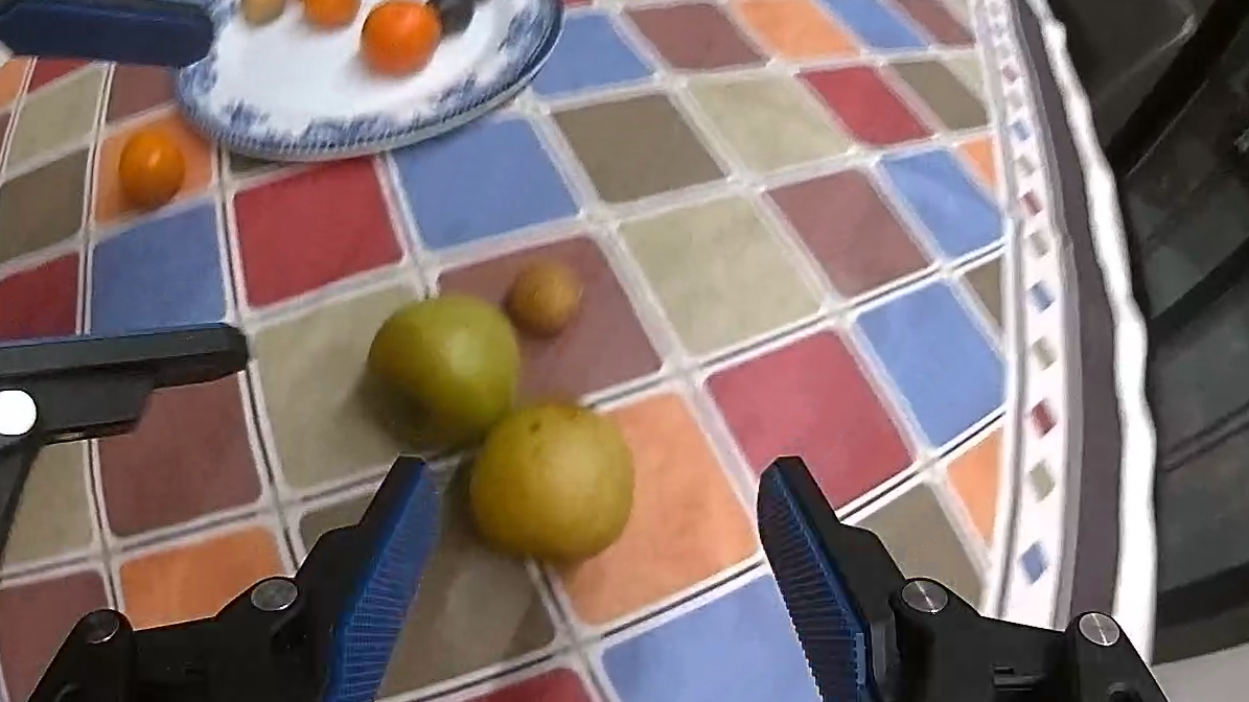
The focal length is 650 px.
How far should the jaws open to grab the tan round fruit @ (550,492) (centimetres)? Around 4.7 centimetres across.
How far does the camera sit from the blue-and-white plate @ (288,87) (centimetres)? 29.1 centimetres, roughly.
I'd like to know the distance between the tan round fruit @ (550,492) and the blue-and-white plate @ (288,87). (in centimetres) I'd say 24.9 centimetres.
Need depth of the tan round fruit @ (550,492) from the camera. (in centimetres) 16.7 centimetres.
